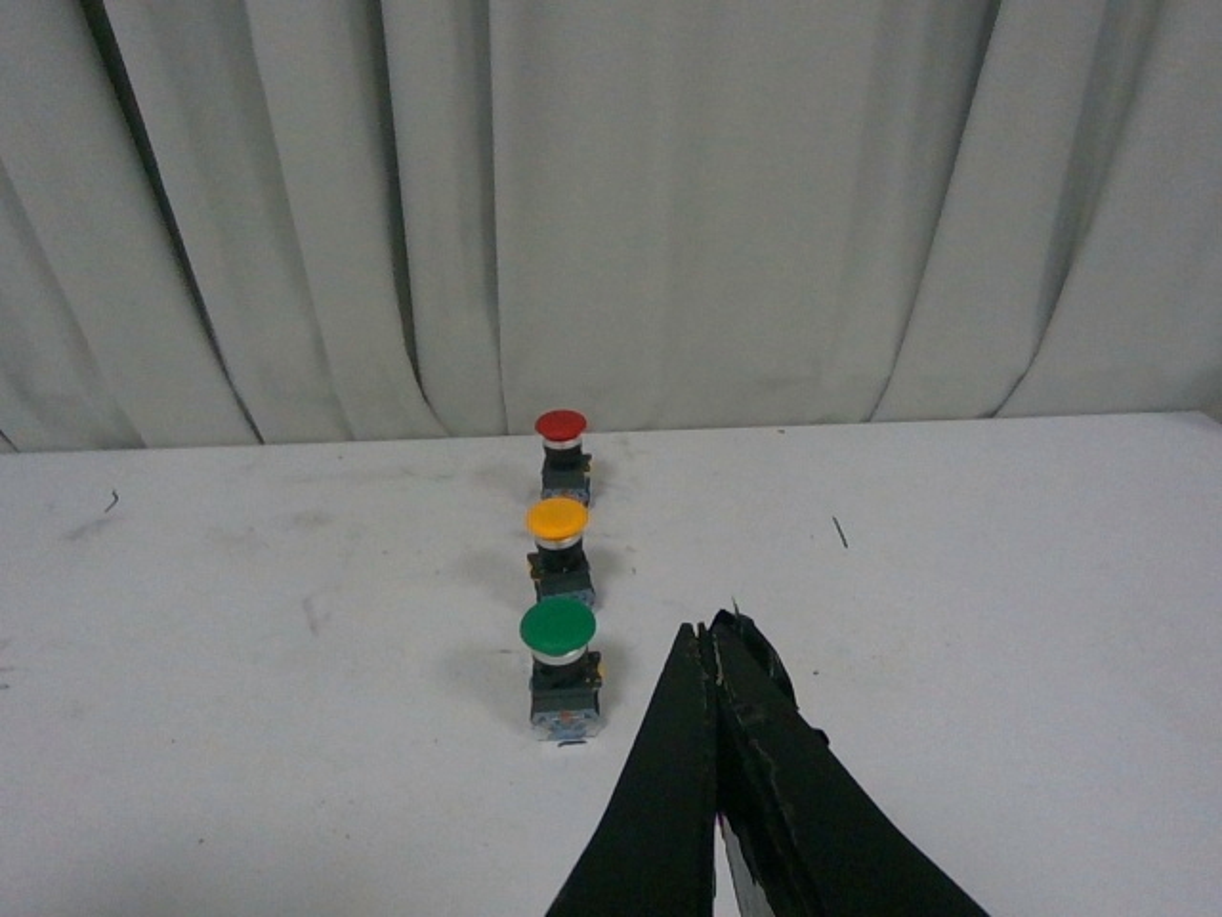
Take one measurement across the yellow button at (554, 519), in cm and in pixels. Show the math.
Actual size: about 3.6 cm
Edges: (527, 519), (587, 519)
Size in the image = 587 - 527 = 60 px
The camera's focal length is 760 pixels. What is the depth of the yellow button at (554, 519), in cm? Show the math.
Depth = focal length * actual size / size in the image = 760 * 3.6 / 60 = 45.6 cm
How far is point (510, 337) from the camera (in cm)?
62.8
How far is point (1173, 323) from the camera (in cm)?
64.0
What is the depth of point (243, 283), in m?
0.599
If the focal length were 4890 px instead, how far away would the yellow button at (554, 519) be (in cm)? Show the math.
Depth = focal length * actual size / size in the image = 4890 * 3.6 / 60 = 293.4 cm
